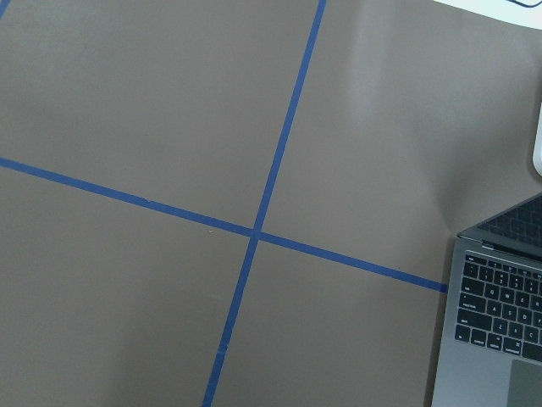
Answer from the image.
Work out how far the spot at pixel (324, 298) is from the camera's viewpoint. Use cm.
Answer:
about 45.8 cm
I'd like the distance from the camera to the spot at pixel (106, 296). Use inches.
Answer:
about 17.4 in
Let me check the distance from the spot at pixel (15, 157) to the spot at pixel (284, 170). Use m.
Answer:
about 0.326 m
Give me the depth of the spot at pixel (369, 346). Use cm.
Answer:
about 44.9 cm
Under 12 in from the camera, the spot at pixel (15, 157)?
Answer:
no
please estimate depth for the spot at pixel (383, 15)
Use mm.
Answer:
about 557 mm
